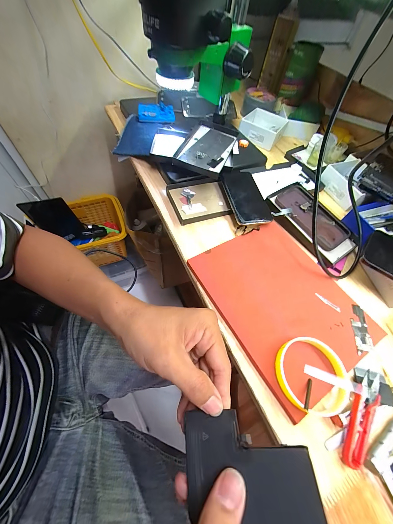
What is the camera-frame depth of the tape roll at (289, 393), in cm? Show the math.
Edge pixels: (312, 337), (312, 415)
Actual size parallel to the image plane ≈ 9.5 cm
Apparent size = 415 − 337 = 78 px
Focal length ≈ 200 px
Distance = focal length × actual size / apparent size = 200 × 9.5 / 78 = 24.4 cm
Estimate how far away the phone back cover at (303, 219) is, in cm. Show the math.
Edge pixels: (281, 190), (340, 244)
Actual size parallel to the image plane ≈ 16.0 cm
Apparent size = √((340 − 281)² + (244 − 190)²) = 80 px
Distance = focal length × actual size / apparent size = 200 × 16.0 / 80 = 40.0 cm
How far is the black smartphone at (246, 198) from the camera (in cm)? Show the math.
Edge pixels: (234, 170), (256, 224)
Actual size parallel to the image plane ≈ 11.9 cm
Apparent size = √((256 − 234)² + (224 − 170)²) = 58 px
Distance = focal length × actual size / apparent size = 200 × 11.9 / 58 = 41.0 cm
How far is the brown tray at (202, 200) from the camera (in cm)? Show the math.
Edge pixels: (172, 206), (225, 194)
Actual size parallel to the image plane ≈ 11.0 cm
Apparent size = √((225 − 172)² + (206 − 194)²) = 54 px
Distance = focal length × actual size / apparent size = 200 × 11.0 / 54 = 40.7 cm
